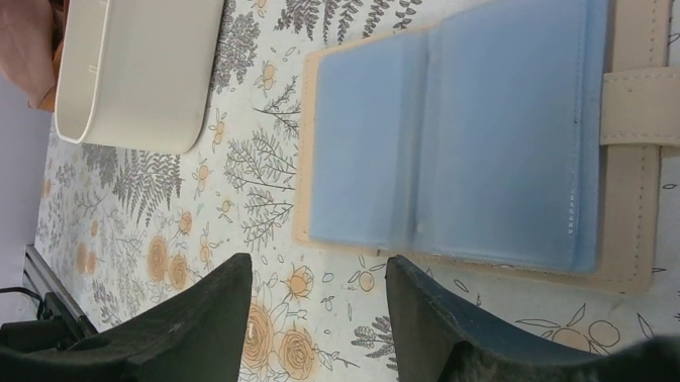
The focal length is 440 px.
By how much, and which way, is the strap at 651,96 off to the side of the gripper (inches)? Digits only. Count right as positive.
3.6
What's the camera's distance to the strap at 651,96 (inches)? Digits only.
4.7
